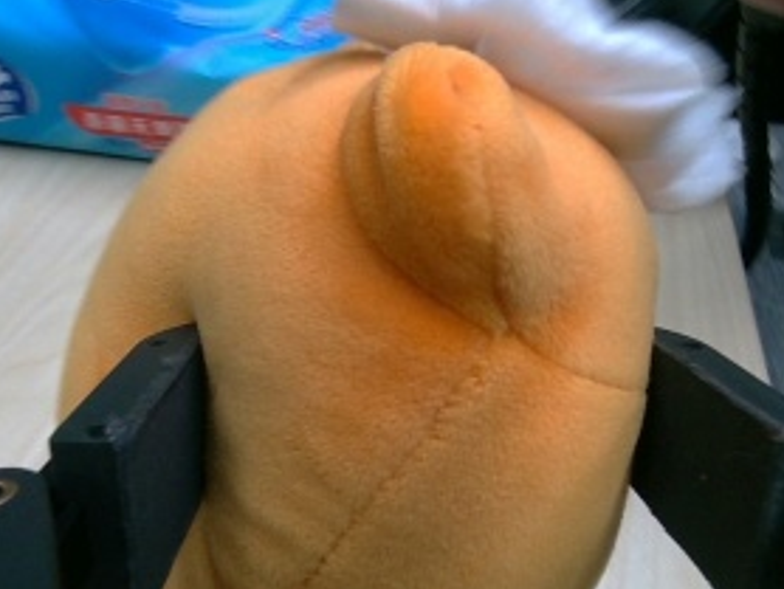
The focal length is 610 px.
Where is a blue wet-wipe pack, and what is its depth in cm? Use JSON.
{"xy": [77, 66], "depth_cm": 23.6}
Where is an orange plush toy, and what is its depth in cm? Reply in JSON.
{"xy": [387, 229], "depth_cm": 7.2}
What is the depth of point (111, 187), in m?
0.26
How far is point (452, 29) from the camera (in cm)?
8.4
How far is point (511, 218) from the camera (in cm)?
6.9
